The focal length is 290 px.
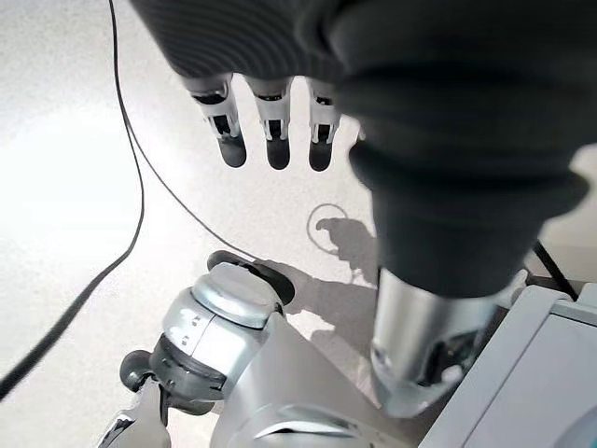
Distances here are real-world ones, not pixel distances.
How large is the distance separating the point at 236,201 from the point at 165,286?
0.228 m

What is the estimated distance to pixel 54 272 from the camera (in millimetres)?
536

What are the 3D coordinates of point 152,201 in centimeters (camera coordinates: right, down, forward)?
(-28.4, -9.0, 57.4)

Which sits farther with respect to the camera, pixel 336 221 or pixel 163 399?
pixel 336 221

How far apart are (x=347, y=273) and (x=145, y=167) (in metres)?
0.493

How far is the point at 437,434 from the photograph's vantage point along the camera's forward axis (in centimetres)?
60.3

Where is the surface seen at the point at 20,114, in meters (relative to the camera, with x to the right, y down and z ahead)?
(-0.500, -0.240, 0.523)

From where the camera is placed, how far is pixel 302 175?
0.665 m

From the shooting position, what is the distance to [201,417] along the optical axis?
0.611 m

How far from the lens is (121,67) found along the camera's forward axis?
55.8 centimetres

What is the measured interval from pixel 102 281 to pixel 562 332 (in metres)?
0.890

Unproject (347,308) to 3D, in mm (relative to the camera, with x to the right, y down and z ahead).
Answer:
(129, 150, 690)

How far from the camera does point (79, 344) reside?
21.57 inches

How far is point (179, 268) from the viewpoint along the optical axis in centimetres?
58.7

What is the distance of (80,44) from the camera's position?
1.768ft

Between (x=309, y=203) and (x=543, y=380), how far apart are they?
0.560 m

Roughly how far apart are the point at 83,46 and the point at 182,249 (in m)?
0.418

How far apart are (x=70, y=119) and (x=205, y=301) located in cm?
53.4

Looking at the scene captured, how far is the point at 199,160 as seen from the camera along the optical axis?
0.595 metres
